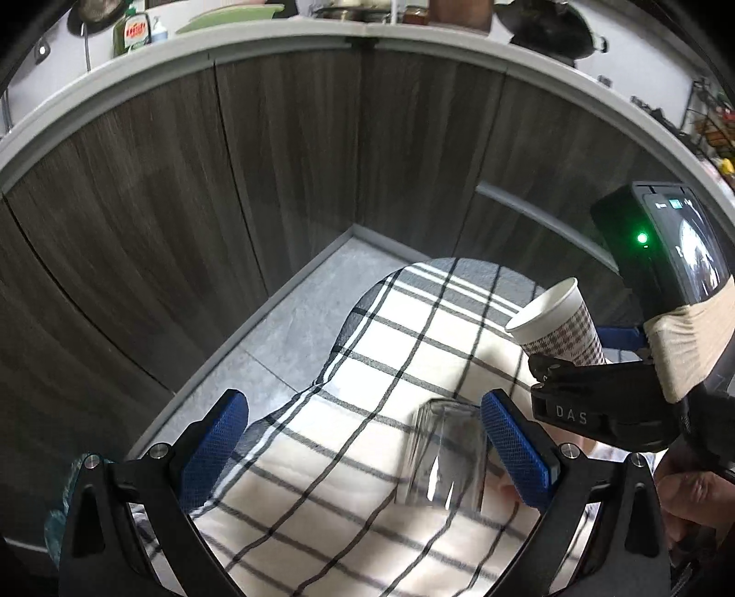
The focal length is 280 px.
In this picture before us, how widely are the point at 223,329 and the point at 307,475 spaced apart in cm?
59.2

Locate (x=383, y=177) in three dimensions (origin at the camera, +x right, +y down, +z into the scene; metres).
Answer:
(0.063, -0.429, 0.835)

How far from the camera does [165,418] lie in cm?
62.1

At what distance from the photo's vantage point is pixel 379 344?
1.006 feet

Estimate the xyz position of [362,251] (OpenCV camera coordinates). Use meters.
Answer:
(-0.006, -0.237, 1.095)

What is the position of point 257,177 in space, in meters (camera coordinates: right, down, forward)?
(-0.238, -0.298, 0.544)

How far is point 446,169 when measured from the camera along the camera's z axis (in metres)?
0.693

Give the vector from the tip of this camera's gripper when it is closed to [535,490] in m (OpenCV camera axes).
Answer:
(0.050, 0.017, -0.072)

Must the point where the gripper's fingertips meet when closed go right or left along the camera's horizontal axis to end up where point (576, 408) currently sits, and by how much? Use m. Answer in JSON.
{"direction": "right", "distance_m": 0.105}

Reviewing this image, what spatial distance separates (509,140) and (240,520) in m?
0.840

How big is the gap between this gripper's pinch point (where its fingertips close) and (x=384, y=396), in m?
0.151

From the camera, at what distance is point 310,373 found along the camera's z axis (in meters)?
0.796

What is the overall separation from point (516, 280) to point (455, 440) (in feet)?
0.851

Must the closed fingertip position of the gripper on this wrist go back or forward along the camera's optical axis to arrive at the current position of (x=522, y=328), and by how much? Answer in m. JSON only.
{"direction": "forward", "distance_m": 0.056}

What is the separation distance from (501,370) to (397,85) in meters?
0.732

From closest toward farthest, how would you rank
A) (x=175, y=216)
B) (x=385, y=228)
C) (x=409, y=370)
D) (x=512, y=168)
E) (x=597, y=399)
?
(x=597, y=399), (x=409, y=370), (x=175, y=216), (x=512, y=168), (x=385, y=228)

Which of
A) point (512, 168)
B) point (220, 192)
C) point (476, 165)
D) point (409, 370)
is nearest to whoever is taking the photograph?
point (409, 370)

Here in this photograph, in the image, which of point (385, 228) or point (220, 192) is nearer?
point (220, 192)

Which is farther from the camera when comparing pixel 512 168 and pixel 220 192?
pixel 512 168

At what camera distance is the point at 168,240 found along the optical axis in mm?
427

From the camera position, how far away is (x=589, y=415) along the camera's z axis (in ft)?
0.311

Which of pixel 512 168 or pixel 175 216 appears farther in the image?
pixel 512 168

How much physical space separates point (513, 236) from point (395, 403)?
0.668 metres

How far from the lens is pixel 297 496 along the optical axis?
0.208 metres

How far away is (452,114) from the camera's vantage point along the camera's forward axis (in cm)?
56.2

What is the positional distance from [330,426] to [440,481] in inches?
4.64

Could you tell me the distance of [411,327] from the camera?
1.055 feet
